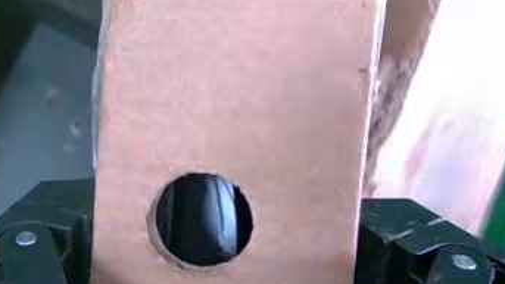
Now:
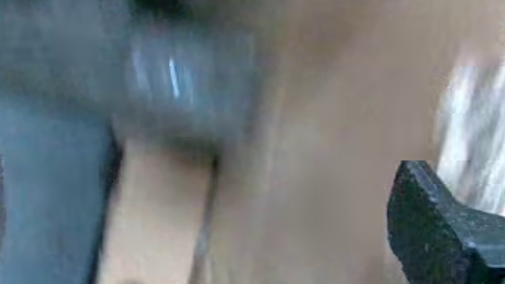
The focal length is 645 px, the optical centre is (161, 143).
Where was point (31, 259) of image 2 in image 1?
hidden
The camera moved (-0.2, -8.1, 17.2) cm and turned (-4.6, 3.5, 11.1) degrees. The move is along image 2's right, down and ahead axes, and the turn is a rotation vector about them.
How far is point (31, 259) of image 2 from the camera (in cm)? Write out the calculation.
In image 1: hidden, so can't triangulate
Depth by eye ≈ 35.4 cm
